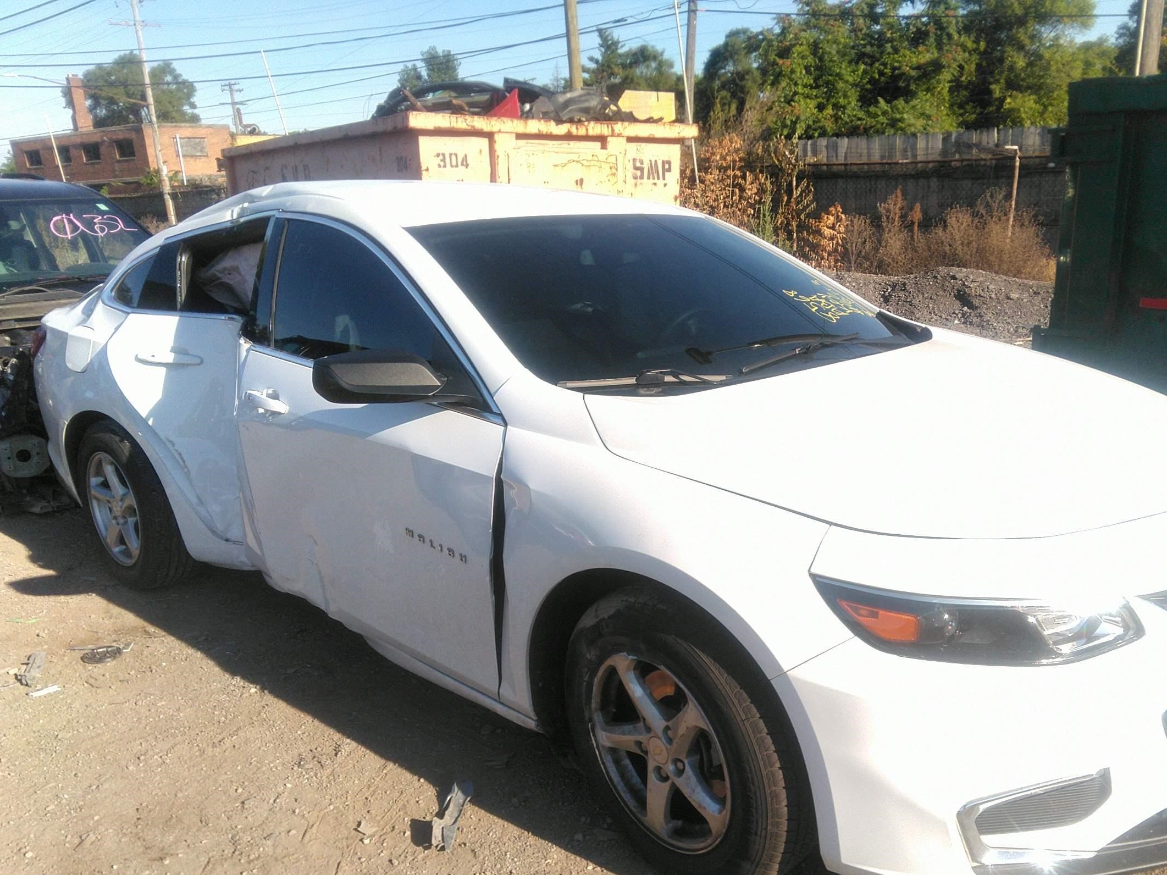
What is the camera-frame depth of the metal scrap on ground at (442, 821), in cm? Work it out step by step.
Opposite edges: (455, 782), (429, 849)
True size across the line of sight ≈ 20.7 cm
Size in the image = sqrt((455 - 429)^2 + (849 - 782)^2) = 72 px
Focal length ≈ 1120 px
Depth = focal length * true size / size in the image = 1120 * 20.7 / 72 = 322.0 cm
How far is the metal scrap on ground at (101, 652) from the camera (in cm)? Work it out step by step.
Opposite edges: (72, 649), (132, 643)
True size across the line of sight ≈ 23.8 cm
Size in the image = sqrt((132 - 72)^2 + (649 - 643)^2) = 60 px
Depth = focal length * true size / size in the image = 1120 * 23.8 / 60 = 444.3 cm
